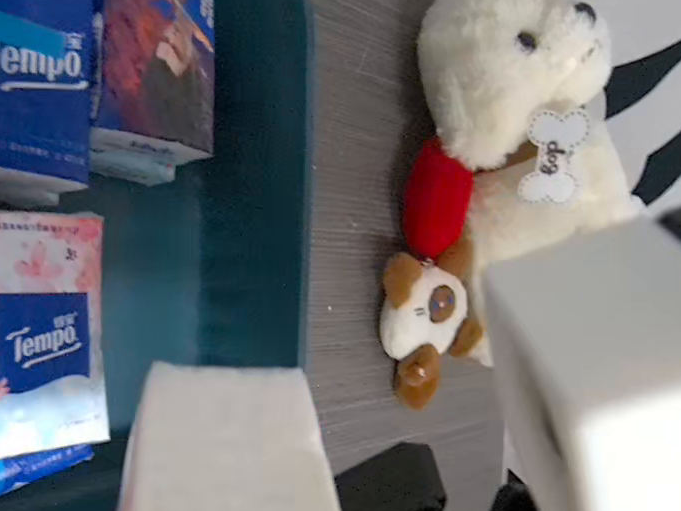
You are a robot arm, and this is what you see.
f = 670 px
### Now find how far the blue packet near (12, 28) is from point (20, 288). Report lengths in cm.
The actual distance between point (20, 288) and the blue packet near (12, 28) is close to 7.2 cm.

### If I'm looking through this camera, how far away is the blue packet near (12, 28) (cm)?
Looking through the camera, the blue packet near (12, 28) is about 19.5 cm away.

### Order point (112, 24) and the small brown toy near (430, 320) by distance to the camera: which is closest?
Between point (112, 24) and the small brown toy near (430, 320), the one that comes first in depth is point (112, 24).

